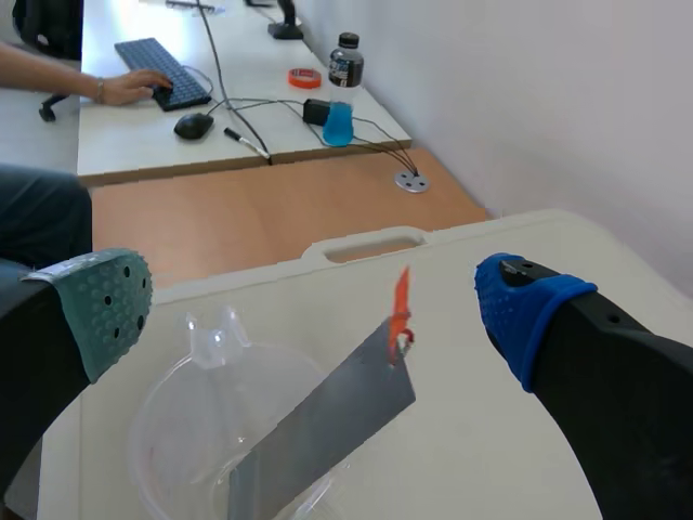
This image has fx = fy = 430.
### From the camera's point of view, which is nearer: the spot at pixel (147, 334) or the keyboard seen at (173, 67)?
spot at pixel (147, 334)

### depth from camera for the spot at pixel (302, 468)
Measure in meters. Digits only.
0.201

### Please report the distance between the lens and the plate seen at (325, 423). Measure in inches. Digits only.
7.8

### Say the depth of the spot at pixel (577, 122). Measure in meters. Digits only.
0.626

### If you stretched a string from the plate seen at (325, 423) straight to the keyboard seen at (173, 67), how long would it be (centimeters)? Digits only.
112.2

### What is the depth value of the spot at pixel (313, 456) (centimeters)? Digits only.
19.8

